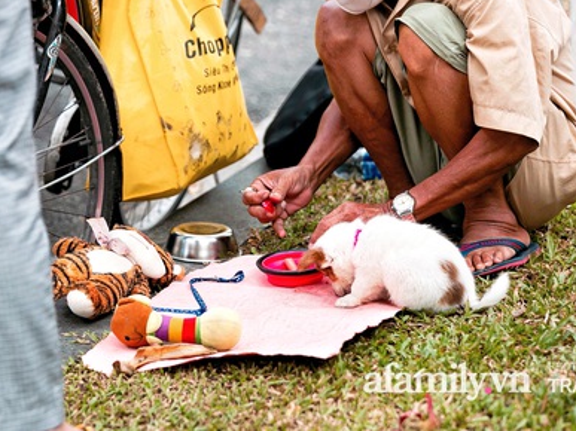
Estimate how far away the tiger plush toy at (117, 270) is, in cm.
343.2
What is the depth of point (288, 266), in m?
3.504
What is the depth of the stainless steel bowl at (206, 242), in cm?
381.6
